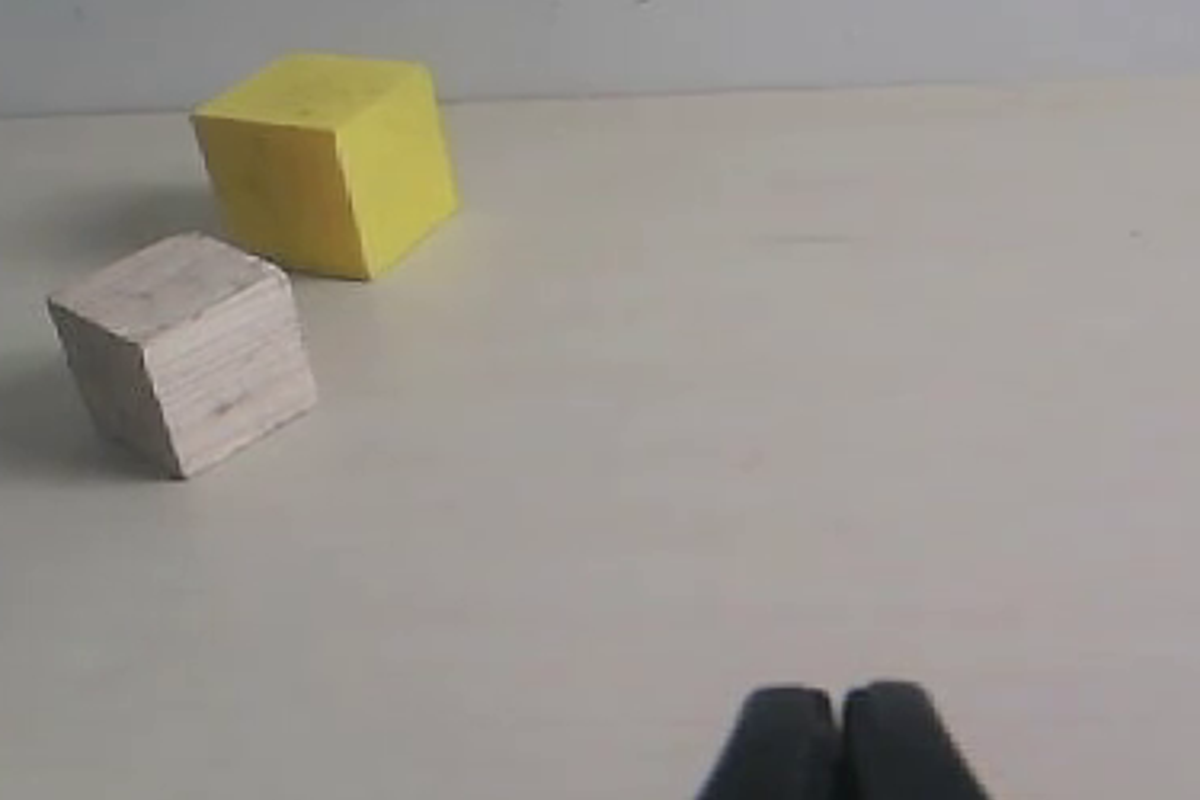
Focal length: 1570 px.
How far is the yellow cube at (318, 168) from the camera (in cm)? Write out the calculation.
Actual size ~ 8.2 cm
Edge pixels: (215, 192), (443, 140)
Size in pixels = sqrt((443 - 215)**2 + (192 - 140)**2) = 234 px
Depth = focal length * actual size / size in pixels = 1570 * 8.2 / 234 = 55.0 cm
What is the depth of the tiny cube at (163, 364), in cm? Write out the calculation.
Actual size ~ 6.8 cm
Edge pixels: (88, 402), (291, 300)
Size in pixels = sqrt((291 - 88)**2 + (402 - 300)**2) = 227 px
Depth = focal length * actual size / size in pixels = 1570 * 6.8 / 227 = 47.0 cm
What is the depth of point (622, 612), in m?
0.412
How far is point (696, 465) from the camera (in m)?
0.463
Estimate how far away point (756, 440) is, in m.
0.472
